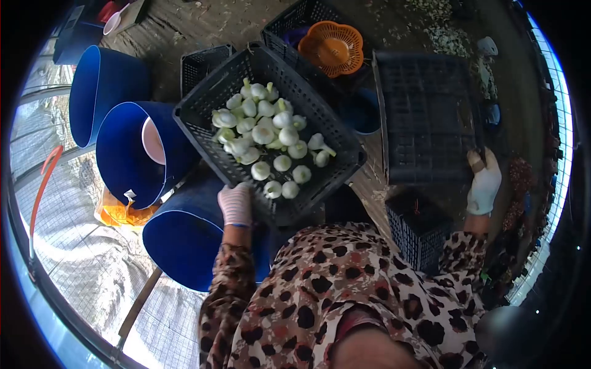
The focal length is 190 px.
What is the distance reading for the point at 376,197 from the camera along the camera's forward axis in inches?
51.73

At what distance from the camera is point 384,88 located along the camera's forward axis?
31.0cm

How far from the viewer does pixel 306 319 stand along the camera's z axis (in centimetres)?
19.9

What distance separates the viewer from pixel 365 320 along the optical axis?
16.4 cm

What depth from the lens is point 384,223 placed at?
1.409 meters

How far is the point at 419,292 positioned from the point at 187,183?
1301 mm

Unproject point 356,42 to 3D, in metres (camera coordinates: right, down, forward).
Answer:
(0.266, -0.658, 0.612)

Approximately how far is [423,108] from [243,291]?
0.517 metres

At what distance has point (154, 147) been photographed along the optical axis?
98.9cm

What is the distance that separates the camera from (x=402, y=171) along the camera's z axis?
1.056 feet

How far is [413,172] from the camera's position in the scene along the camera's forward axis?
0.312 metres

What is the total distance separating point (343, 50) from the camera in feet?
2.162

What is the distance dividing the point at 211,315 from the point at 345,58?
3.218ft

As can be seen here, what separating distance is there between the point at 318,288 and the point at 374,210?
1247mm

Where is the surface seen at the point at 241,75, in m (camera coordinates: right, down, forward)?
(-0.169, -0.359, 0.493)

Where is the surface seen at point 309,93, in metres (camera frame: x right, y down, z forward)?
(0.033, -0.242, 0.429)

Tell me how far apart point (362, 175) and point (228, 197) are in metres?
1.048
